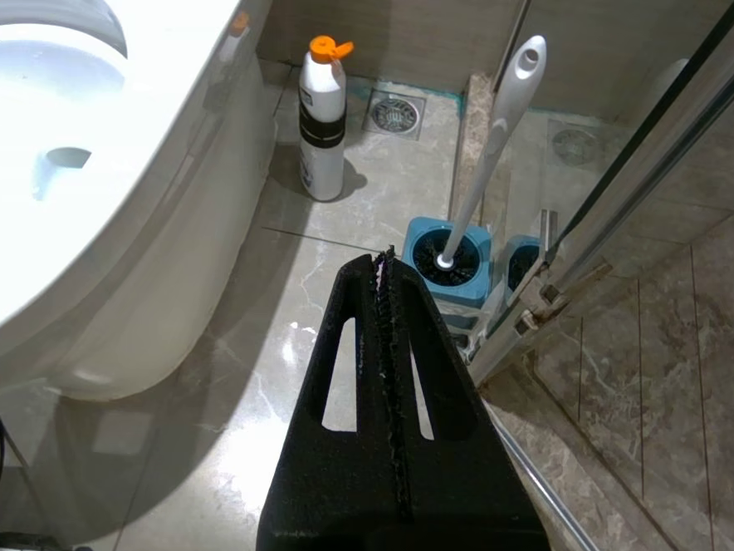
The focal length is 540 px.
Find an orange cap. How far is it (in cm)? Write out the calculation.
Pixel: (326, 52)
Endpoints: (310, 49), (353, 49)
Size in pixels = 353 - 310 = 43 px
Physical size ~ 5.1 cm
Distance = focal length * physical size / size in pixels = 540 * 5.1 / 43 = 64.0 cm
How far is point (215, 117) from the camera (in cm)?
47.1
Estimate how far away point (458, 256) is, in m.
0.594
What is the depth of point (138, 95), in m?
0.379
